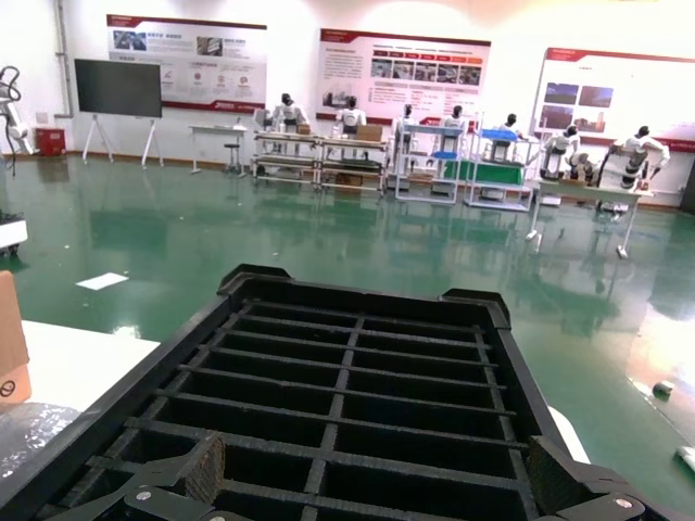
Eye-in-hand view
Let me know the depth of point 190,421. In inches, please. about 13.8 inches
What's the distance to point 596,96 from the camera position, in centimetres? about 581.7 centimetres
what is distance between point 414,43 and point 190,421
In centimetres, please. about 654.8 centimetres
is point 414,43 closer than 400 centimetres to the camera no
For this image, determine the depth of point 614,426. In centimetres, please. about 180.4 centimetres
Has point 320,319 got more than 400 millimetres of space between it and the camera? yes
